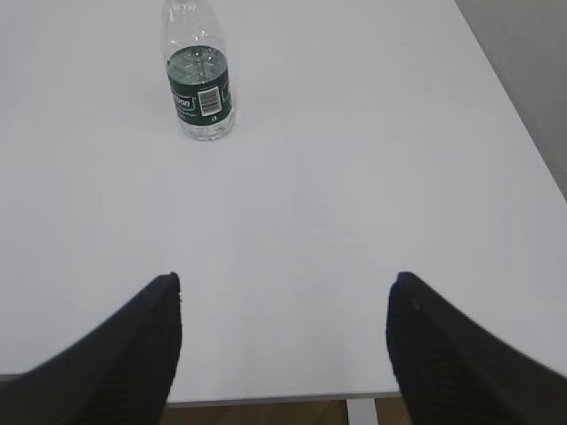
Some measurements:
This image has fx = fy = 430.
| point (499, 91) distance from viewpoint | 522 mm |
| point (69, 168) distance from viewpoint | 443 mm |
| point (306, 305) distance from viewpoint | 353 mm |
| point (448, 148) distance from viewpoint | 464 mm |
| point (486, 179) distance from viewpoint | 437 mm |
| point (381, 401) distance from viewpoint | 318 mm |
